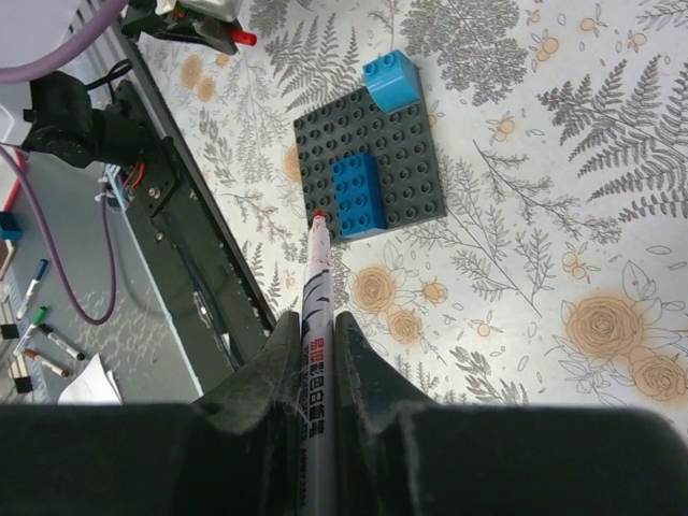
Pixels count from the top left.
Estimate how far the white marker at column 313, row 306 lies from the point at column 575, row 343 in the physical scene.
24.8 centimetres
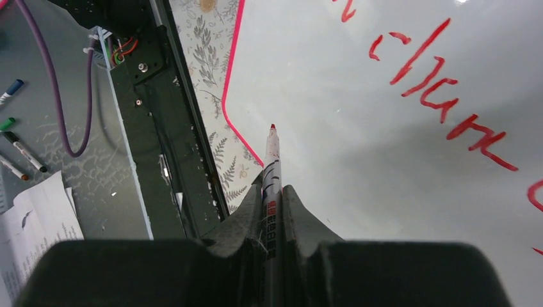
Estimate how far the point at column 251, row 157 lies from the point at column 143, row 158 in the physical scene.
18.3 centimetres
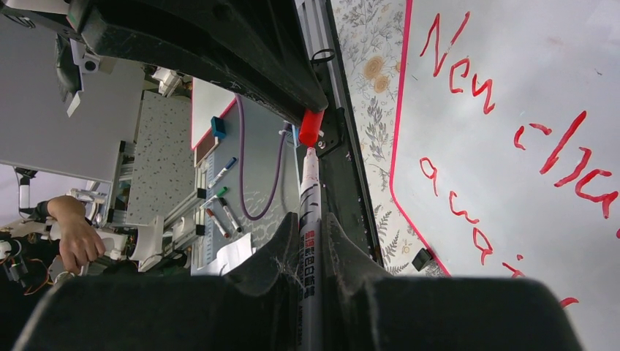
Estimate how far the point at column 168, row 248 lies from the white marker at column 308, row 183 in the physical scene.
94.5 centimetres
